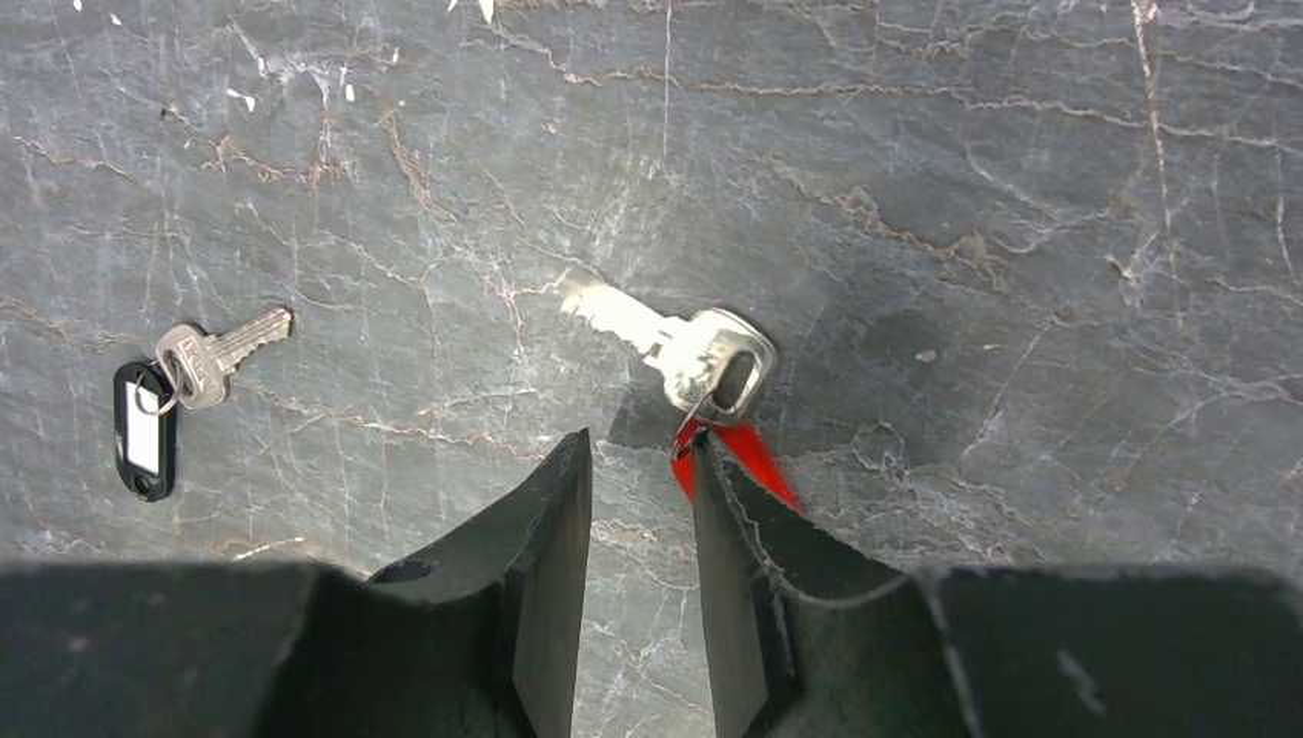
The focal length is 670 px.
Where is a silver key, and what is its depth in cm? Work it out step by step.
Position in the image: (690, 349)
Edges: (572, 291), (760, 390)
Apparent size = √((760 - 572)² + (390 - 291)²) = 212 px
Real size ≈ 4.9 cm
Distance from the camera = focal length × real size / apparent size = 670 × 4.9 / 212 = 15.5 cm
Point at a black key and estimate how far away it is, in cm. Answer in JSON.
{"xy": [142, 431], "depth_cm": 20.7}
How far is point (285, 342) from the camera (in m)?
0.185
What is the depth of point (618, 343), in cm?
15.5
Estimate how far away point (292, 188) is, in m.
0.172
